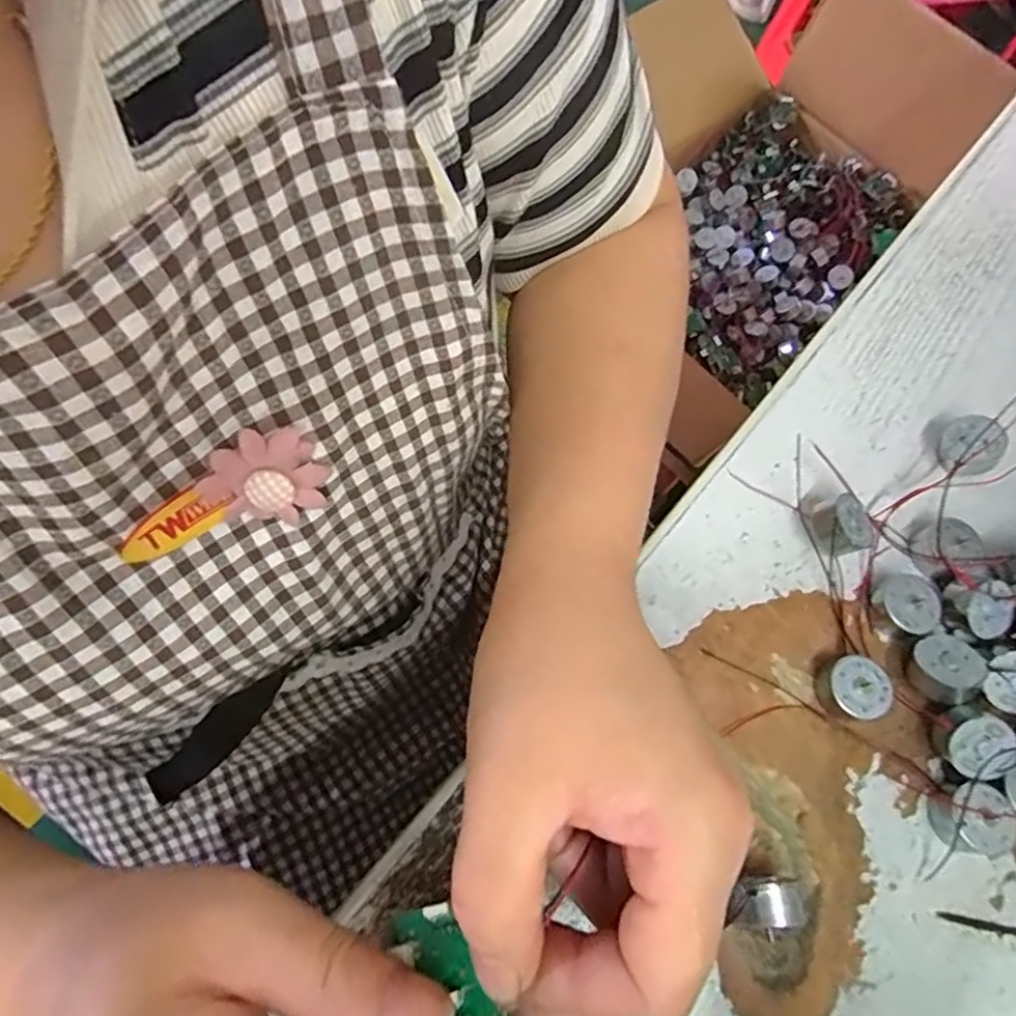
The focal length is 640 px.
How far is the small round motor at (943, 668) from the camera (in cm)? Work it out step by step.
Edges: (912, 649), (980, 687)
Actual size ~ 3.0 cm
Size in the image = sqrt((980 - 912)**2 + (687 - 649)**2) = 78 px
Distance from the camera = focal length * actual size / size in the image = 640 * 3.0 / 78 = 24.6 cm
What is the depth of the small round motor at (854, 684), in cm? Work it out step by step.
Edges: (815, 687), (893, 687)
Actual size ~ 3.0 cm
Size in the image = 893 - 815 = 78 px
Distance from the camera = focal length * actual size / size in the image = 640 * 3.0 / 78 = 24.6 cm
